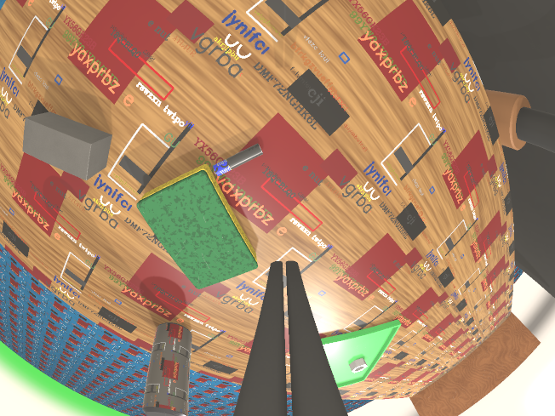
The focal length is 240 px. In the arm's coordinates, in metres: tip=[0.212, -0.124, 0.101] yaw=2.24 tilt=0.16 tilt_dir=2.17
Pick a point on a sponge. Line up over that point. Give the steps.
Sponge: pixel (198, 228)
Spot straight below the gripper: (259, 178)
Offset right in the picture ≈ -0.059 m
Offset up in the picture ≈ -0.032 m
Picture right, in the arm's axes = (cos(yaw), sin(yaw)) = (cos(2.24), sin(2.24)) = (-0.620, 0.784)
Picture up, in the arm's axes = (-sin(yaw), cos(yaw)) = (-0.784, -0.620)
Move = offset right · picture right + offset up · picture up = -0.059 · (-0.620, 0.784) + (-0.032) · (-0.784, -0.620) = (0.062, -0.026) m
Target = tip + move = (0.212, -0.124) + (0.062, -0.026) = (0.274, -0.150) m
Distance to move = √(0.062² + (-0.026)²) = 0.067 m
Lined up already (within 0.02 m)? 0.067 ≥ 0.02, so no
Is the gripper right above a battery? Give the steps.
Battery: pixel (237, 159)
Spot straight below the gripper: (259, 178)
Offset right in the picture ≈ -0.018 m
Offset up in the picture ≈ 0.022 m
Picture right, in the arm's axes = (cos(yaw), sin(yaw)) = (cos(2.24), sin(2.24)) = (-0.620, 0.784)
Picture up, in the arm's axes = (-sin(yaw), cos(yaw)) = (-0.784, -0.620)
Move = offset right · picture right + offset up · picture up = -0.018 · (-0.620, 0.784) + 0.022 · (-0.784, -0.620) = (-0.006, -0.028) m
Target = tip + move = (0.212, -0.124) + (-0.006, -0.028) = (0.206, -0.152) m
Distance to move = √((-0.006)² + (-0.028)²) = 0.029 m
Lined up (within 0.02 m)? 0.029 ≥ 0.02, so no
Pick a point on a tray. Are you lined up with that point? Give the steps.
Tray: pixel (357, 350)
Spot straight below the gripper: (259, 178)
Offset right in the picture ≈ 0.159 m
Offset up in the picture ≈ -0.365 m
Picture right, in the arm's axes = (cos(yaw), sin(yaw)) = (cos(2.24), sin(2.24)) = (-0.620, 0.784)
Picture up, in the arm's axes = (-sin(yaw), cos(yaw)) = (-0.784, -0.620)
Move = offset right · picture right + offset up · picture up = 0.159 · (-0.620, 0.784) + (-0.365) · (-0.784, -0.620) = (0.188, 0.351) m
Target = tip + move = (0.212, -0.124) + (0.188, 0.351) = (0.400, 0.227) m
Distance to move = √(0.188² + 0.351²) = 0.398 m
Lined up (within 0.02 m)? 0.398 ≥ 0.02, so no
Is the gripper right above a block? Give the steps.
Block: pixel (66, 144)
Spot straight below the gripper: (259, 178)
Offset right in the picture ≈ -0.161 m
Offset up in the picture ≈ 0.060 m
Picture right, in the arm's axes = (cos(yaw), sin(yaw)) = (cos(2.24), sin(2.24)) = (-0.620, 0.784)
Picture up, in the arm's axes = (-sin(yaw), cos(yaw)) = (-0.784, -0.620)
Move = offset right · picture right + offset up · picture up = -0.161 · (-0.620, 0.784) + 0.060 · (-0.784, -0.620) = (0.053, -0.163) m
Target = tip + move = (0.212, -0.124) + (0.053, -0.163) = (0.265, -0.287) m
Distance to move = √(0.053² + (-0.163)²) = 0.171 m
Lined up (within 0.02 m)? 0.171 ≥ 0.02, so no
